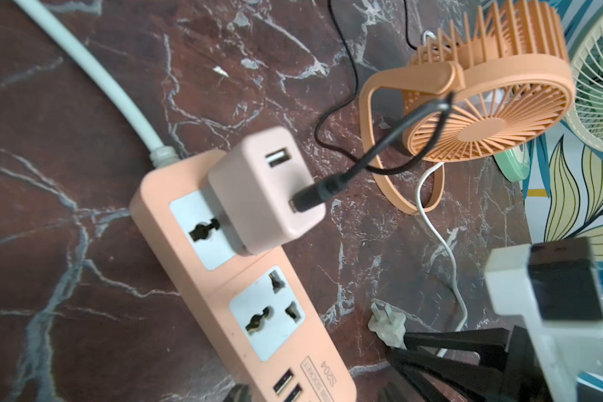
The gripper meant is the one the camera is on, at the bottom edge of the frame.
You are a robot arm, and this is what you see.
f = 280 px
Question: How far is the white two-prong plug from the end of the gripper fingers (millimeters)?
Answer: Distance from the fingertips to the white two-prong plug: 160 mm.

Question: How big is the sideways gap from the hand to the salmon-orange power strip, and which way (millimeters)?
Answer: The sideways correction needed to align the end effector with the salmon-orange power strip is 27 mm left.

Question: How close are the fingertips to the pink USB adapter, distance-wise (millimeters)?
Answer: Right now, the pink USB adapter is 69 mm from the gripper tips.

